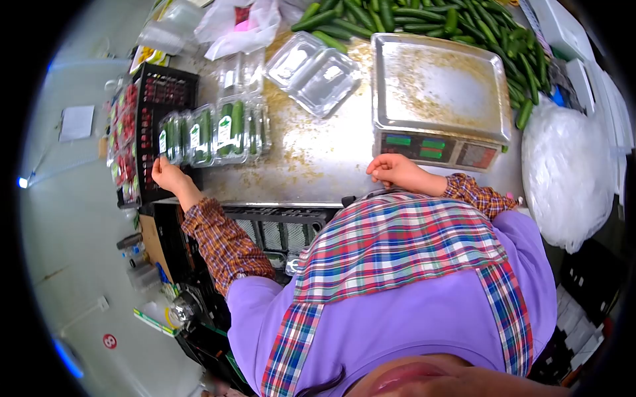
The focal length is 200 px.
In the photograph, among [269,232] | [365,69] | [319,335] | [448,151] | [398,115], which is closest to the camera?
[319,335]

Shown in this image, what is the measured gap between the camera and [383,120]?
0.377 meters

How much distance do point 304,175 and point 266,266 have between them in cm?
27.7

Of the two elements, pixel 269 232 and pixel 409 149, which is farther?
pixel 269 232

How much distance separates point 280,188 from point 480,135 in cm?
54.1

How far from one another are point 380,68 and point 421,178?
0.248 metres

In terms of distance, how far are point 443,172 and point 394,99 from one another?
0.732 feet

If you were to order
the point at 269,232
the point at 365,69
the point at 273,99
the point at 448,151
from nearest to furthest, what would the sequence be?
the point at 448,151 → the point at 365,69 → the point at 273,99 → the point at 269,232

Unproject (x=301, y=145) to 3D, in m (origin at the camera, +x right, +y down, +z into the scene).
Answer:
(-0.077, -0.154, 0.542)

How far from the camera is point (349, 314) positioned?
0.180 m

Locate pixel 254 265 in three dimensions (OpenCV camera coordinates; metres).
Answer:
(-0.140, 0.121, 0.347)

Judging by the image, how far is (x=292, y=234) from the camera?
757 mm

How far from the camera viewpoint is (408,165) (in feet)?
1.163

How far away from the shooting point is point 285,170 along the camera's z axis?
56.6cm

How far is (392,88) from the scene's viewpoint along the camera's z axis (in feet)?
1.205

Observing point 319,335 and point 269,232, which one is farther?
point 269,232

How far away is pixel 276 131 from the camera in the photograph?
1.809 ft

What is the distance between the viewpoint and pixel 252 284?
0.290m

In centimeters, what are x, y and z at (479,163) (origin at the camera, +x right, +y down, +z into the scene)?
(37.7, -9.4, 40.3)

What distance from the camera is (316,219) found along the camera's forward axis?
0.483m

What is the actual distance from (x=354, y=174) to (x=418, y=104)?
0.794 ft

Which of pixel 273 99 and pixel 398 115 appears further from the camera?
pixel 273 99

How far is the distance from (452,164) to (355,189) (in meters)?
0.264
